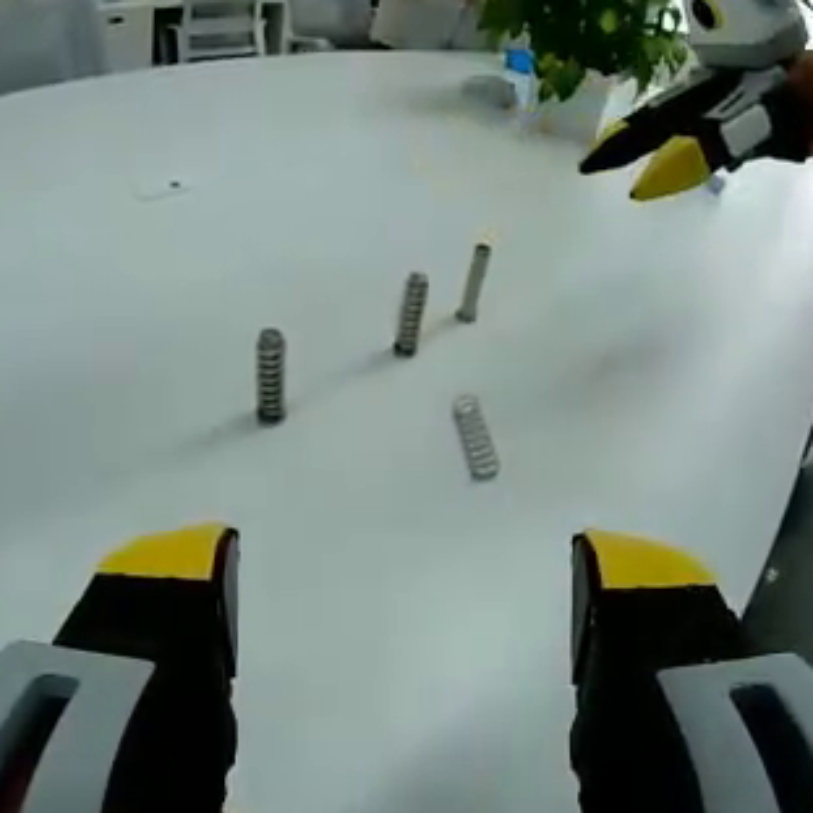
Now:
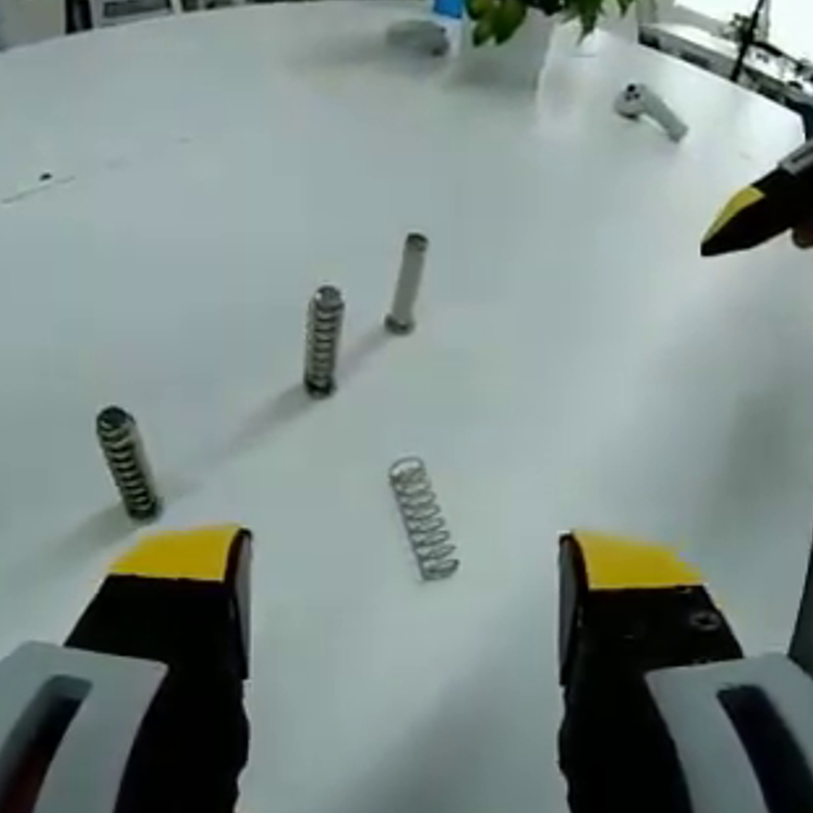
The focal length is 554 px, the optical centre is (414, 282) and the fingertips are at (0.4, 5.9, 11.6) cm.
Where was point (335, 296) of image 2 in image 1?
[423, 279]
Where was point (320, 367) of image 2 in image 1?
[407, 333]
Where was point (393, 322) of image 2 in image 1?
[461, 314]
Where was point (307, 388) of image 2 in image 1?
[394, 350]
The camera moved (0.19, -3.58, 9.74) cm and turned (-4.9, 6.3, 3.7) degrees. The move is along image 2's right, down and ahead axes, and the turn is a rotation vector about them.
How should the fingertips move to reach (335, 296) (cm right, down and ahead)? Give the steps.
Same point in image 1: (423, 279)
Lens distortion: small
Corrected for the turn = (423, 279) rotated by (4.9, -6.3, -3.7) degrees = (360, 233)
Shift in y = 233 - 296 = -63 px
Pixels from centre = 233 - 282 = -49 px
Depth = (focal length * move down - pixels from centre * move ahead) / shift = (554 * (-3.58) - (-49) * 9.74) / (-63) = (-1983.32 - (-477.26)) / (-63) = -1506.06 / (-63) = 23.9 cm
Right of the camera = (x - centre x) * depth / focal length = (335 - 414) * 23.9 / 554 = -3.4 cm
Down from the camera = (y - centre y) * depth / focal length = (296 - 282) * 23.9 / 554 = 0.6 cm
From the fingertips = (right, down, depth) - fingertips = (-3.4, 0.6, 23.9) - (0.4, 5.9, 11.6) = (-3.8, -5.3, 12.3) cm
Would the fingertips close on that exact spot? no
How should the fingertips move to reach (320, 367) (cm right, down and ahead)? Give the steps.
Same point in image 1: (407, 333)
Lens distortion: small
Corrected for the turn = (407, 333) rotated by (4.9, -6.3, -3.7) degrees = (348, 288)
Shift in y = 288 - 367 = -79 px
Pixels from centre = 288 - 282 = 6 px
Depth = (focal length * move down - pixels from centre * move ahead) / shift = (554 * (-3.58) - 6 * 9.74) / (-79) = (-1983.32 - 58.44) / (-79) = -2041.76 / (-79) = 25.8 cm
Right of the camera = (x - centre x) * depth / focal length = (320 - 414) * 25.8 / 554 = -4.4 cm
Down from the camera = (y - centre y) * depth / focal length = (367 - 282) * 25.8 / 554 = 4.0 cm
From the fingertips = (right, down, depth) - fingertips = (-4.4, 4.0, 25.8) - (0.4, 5.9, 11.6) = (-4.8, -1.9, 14.2) cm
Would the fingertips close on that exact spot? no
